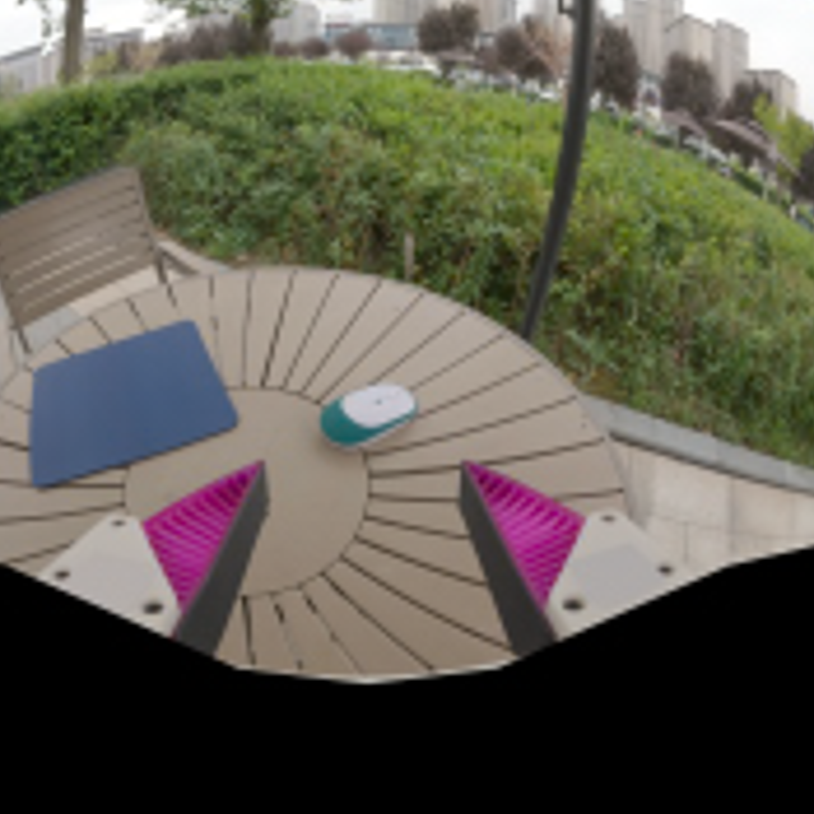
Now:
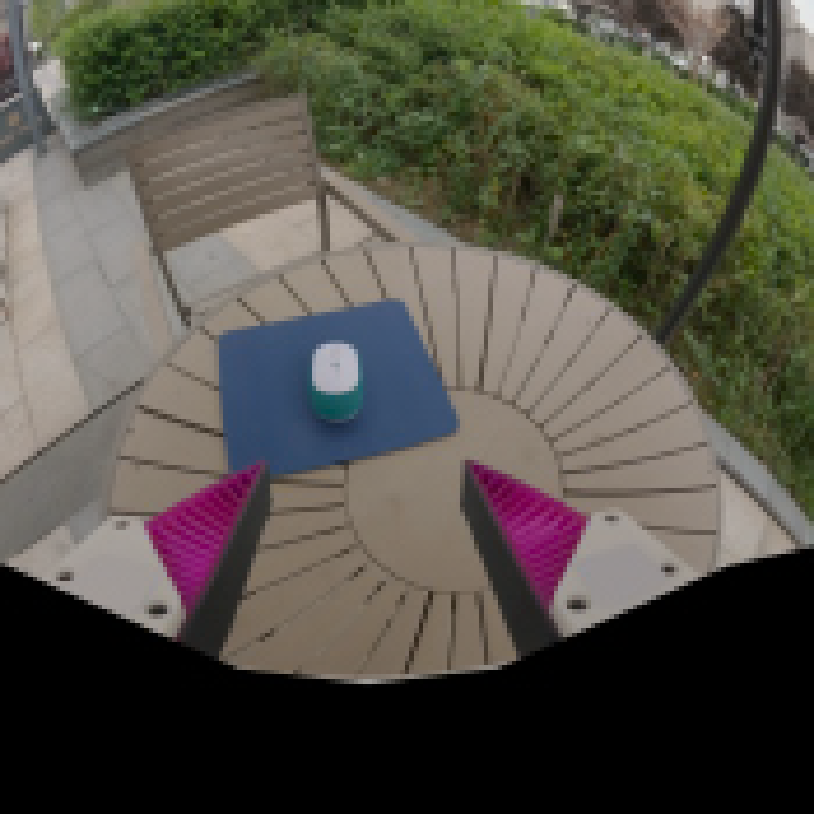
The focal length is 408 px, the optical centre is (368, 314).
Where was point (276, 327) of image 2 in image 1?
[82, 357]
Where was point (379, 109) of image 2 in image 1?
[232, 187]
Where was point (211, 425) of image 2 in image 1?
[22, 442]
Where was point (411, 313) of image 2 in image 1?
[200, 329]
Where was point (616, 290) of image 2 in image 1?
[485, 313]
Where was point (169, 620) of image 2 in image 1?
on the gripper
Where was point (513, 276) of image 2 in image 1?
[311, 284]
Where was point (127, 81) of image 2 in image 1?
[8, 180]
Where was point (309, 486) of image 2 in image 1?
[95, 489]
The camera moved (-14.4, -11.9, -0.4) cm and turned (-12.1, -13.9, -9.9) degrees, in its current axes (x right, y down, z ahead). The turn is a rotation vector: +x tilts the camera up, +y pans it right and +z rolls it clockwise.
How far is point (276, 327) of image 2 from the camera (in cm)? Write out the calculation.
Match in image 1: (82, 357)
Lens distortion: too large to triangulate
Depth: about 52.2 cm
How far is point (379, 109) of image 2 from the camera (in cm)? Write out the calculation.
Match in image 1: (232, 187)
Lens distortion: too large to triangulate
Depth: about 209.1 cm
